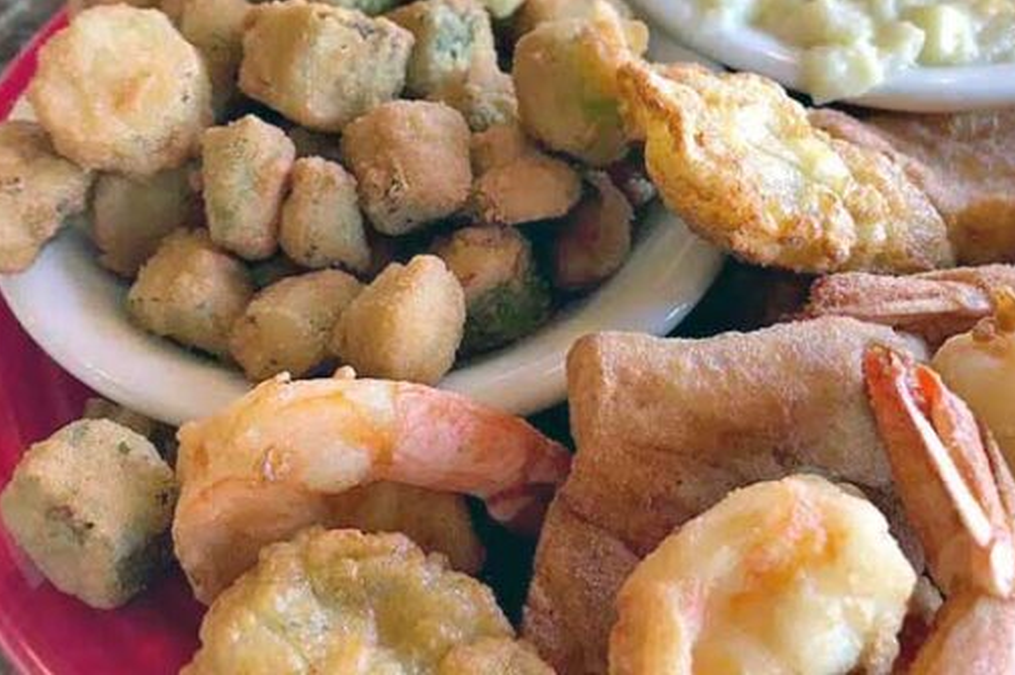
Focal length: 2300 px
Estimate the distance from the camera to the fried fish piece @ (775, 174). Tell me briefly. -> Approximately 38.1 cm.
